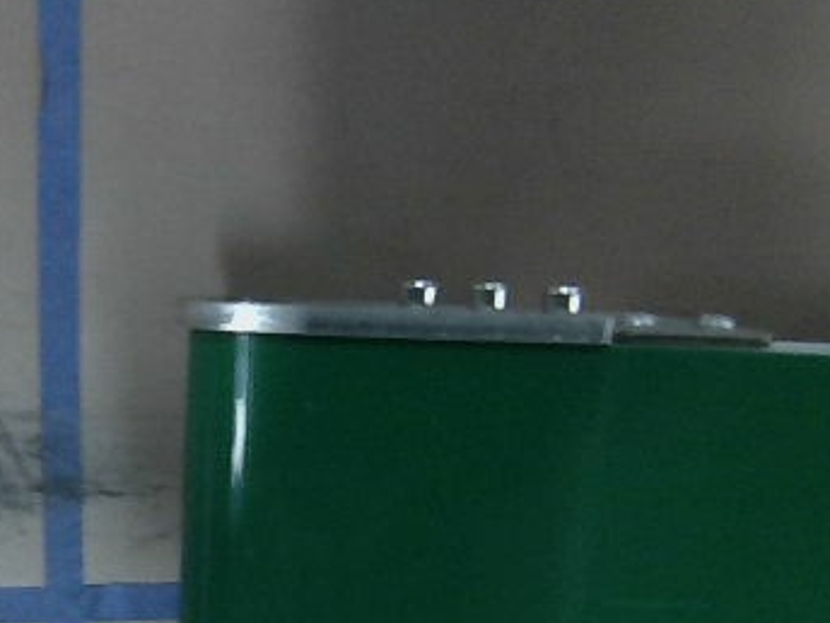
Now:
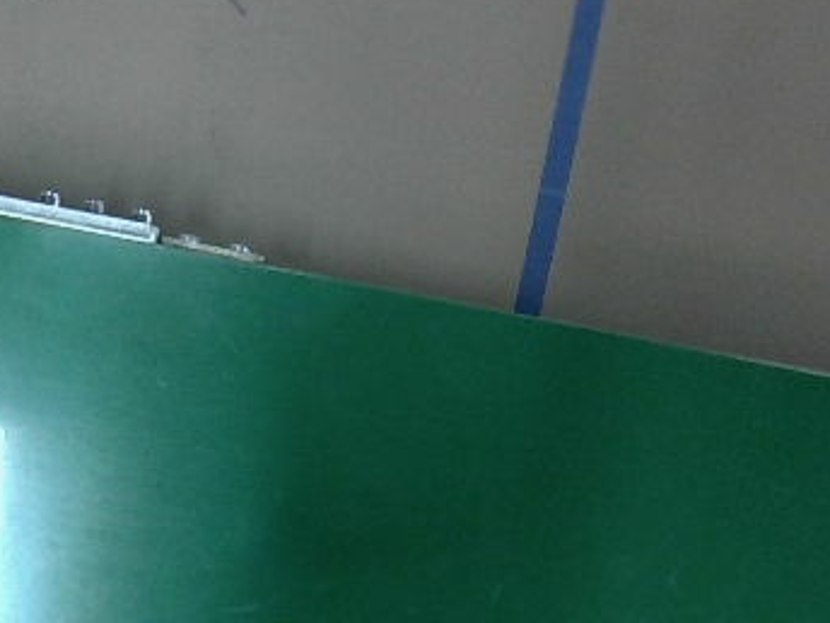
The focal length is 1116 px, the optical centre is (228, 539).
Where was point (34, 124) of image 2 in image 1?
[286, 154]
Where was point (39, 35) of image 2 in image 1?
[279, 19]
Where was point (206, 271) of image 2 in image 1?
[676, 372]
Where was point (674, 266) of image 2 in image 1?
out of view
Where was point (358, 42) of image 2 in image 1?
out of view
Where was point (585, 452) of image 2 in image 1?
out of view
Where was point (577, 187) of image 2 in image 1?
out of view
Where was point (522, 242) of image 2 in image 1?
out of view
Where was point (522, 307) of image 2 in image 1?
out of view
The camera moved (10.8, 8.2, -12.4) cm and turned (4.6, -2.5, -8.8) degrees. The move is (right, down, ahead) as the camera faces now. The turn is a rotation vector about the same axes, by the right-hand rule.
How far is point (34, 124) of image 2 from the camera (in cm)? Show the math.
Same point in image 1: (286, 154)
Lens distortion: small
Corrected for the turn = (286, 154) rotated by (-4.6, 2.5, 8.8) degrees = (383, 267)
Disparity in x = 383 - 34 = 349 px
Pixels from centre = 383 - 228 = 155 px
Depth = (focal length * move right - pixels from centre * move ahead) / disparity = (1116 * 10.8 - 155 * (-12.4)) / 349 = (12052.8 - (-1922)) / 349 = 13974.8 / 349 = 40.0 cm
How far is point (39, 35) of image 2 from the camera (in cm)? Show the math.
Same point in image 1: (279, 19)
Lens distortion: small
Corrected for the turn = (279, 19) rotated by (-4.6, 2.5, 8.8) degrees = (395, 139)
Disparity in x = 395 - 39 = 356 px
Pixels from centre = 395 - 228 = 167 px
Depth = (focal length * move right - pixels from centre * move ahead) / disparity = (1116 * 10.8 - 167 * (-12.4)) / 356 = (12052.8 - (-2070.8)) / 356 = 14123.6 / 356 = 39.7 cm
